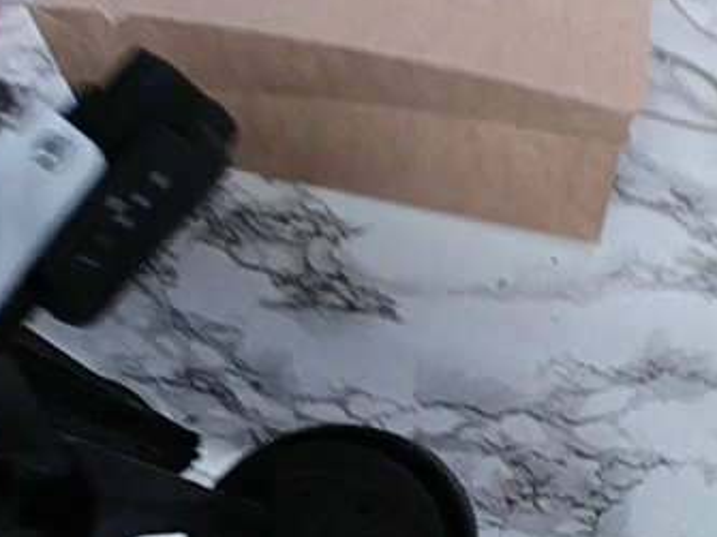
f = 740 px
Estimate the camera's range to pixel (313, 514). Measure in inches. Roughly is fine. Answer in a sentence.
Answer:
The z-distance from the camera to pixel (313, 514) is 8 in.
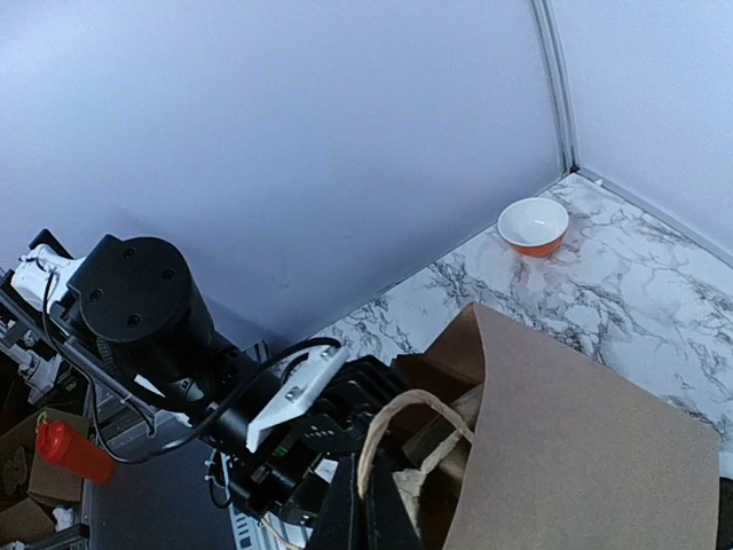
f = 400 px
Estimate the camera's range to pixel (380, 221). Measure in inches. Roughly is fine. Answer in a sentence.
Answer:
The z-distance from the camera to pixel (380, 221) is 27 in.
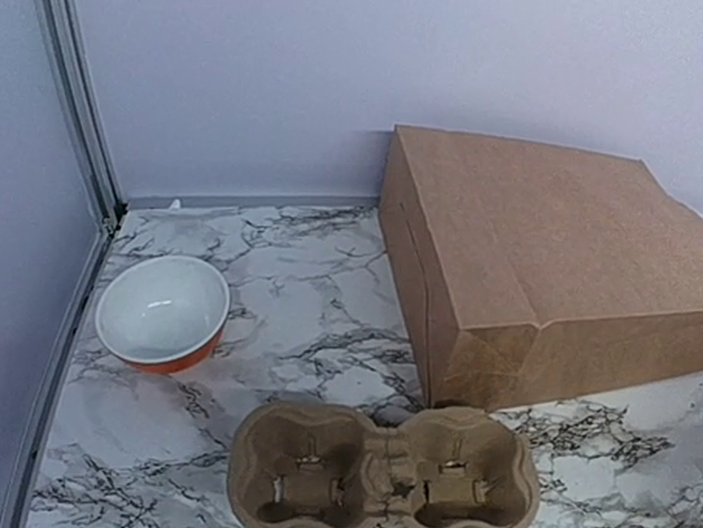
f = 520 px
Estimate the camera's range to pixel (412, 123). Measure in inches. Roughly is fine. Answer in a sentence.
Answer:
The z-distance from the camera to pixel (412, 123) is 22 in.
